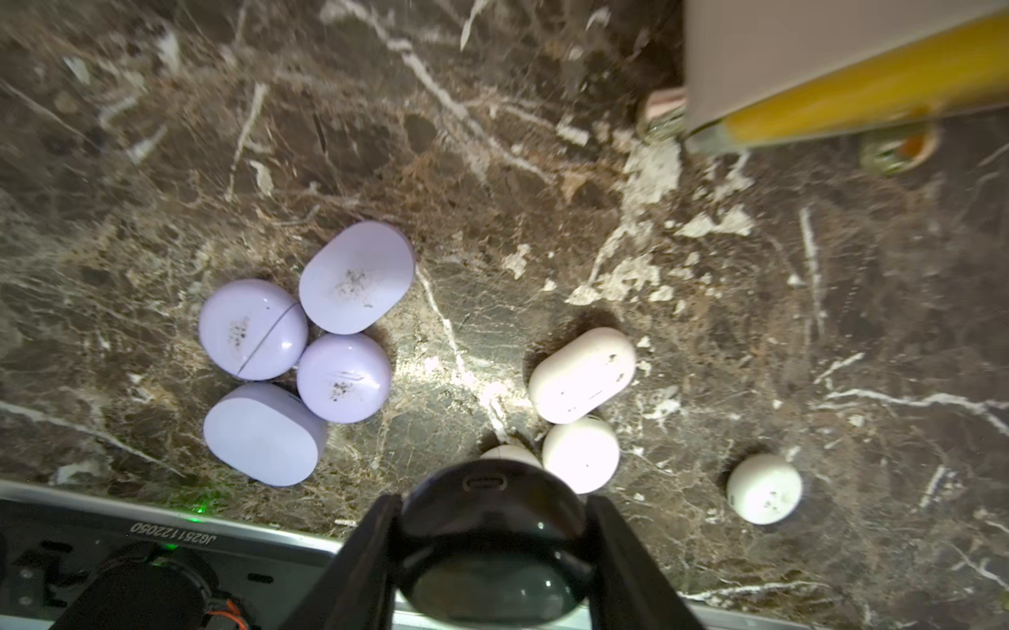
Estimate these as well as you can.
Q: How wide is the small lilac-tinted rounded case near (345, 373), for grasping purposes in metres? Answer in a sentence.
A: It measures about 0.05 metres.
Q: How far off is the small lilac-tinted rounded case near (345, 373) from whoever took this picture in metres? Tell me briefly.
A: Approximately 0.18 metres.
